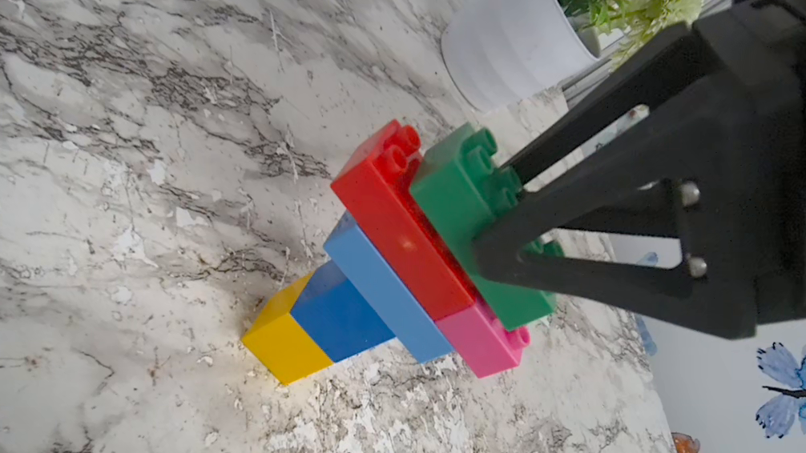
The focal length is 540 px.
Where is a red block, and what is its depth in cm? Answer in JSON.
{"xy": [372, 182], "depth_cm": 16.6}
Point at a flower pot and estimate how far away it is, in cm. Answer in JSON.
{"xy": [511, 45], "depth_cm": 49.1}
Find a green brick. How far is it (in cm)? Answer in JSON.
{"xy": [463, 194], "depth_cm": 15.8}
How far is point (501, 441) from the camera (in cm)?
39.2
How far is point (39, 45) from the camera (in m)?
0.23
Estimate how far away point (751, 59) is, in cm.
11.7
